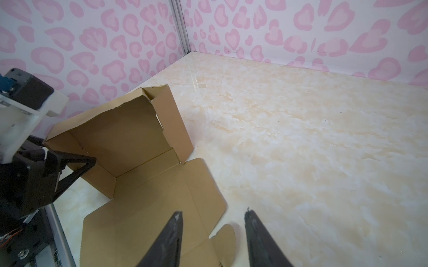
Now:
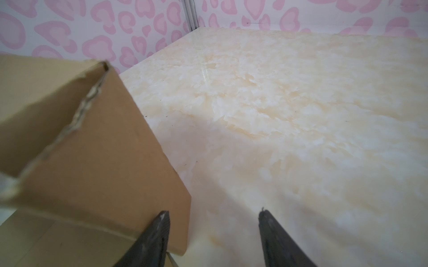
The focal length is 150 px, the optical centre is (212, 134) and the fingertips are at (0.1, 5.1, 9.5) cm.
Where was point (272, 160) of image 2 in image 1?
[239, 142]
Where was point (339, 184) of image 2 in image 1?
[269, 151]
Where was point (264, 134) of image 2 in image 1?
[235, 129]
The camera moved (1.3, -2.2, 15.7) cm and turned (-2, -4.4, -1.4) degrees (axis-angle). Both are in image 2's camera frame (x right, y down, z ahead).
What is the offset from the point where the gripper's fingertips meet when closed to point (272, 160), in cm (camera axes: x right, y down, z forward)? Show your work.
Match in image 1: (239, 142)
Lens distortion: small
With the camera's turn undone = (239, 142) rotated by (2, 4.4, 1.4) degrees = (251, 138)
Parallax in y = 138 - 160 = -22 px
Pixels from centre = 138 - 134 = 4 px
Depth = (focal length * move down - pixels from centre * move ahead) / parallax = (150 * (-2.2) - 4 * 15.7) / (-22) = (-330 - 62.8) / (-22) = -392.8 / (-22) = 17.9 cm
Right of the camera ~ 7.2 cm
Down from the camera ~ 2.9 cm
Offset = (right, down, depth) - fingertips = (7.2, 2.9, 17.9) - (0.1, 5.1, 9.5) = (7.1, -2.2, 8.4) cm
Between the fingers? no
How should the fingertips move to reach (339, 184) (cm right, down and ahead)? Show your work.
Match in image 1: (269, 151)
Lens distortion: small
With the camera's turn undone = (269, 151) rotated by (2, 4.4, 1.4) degrees = (282, 148)
Parallax in x = 282 - 339 = -57 px
Pixels from centre = 282 - 212 = 70 px
Depth = (focal length * move right - pixels from centre * move ahead) / parallax = (150 * 1.3 - 70 * 15.7) / (-57) = (195 - 1099) / (-57) = -904 / (-57) = 15.9 cm
Right of the camera ~ 13.5 cm
Down from the camera ~ 5.0 cm
Offset = (right, down, depth) - fingertips = (13.5, 5.0, 15.9) - (0.1, 5.1, 9.5) = (13.4, -0.1, 6.4) cm
Between the fingers? no
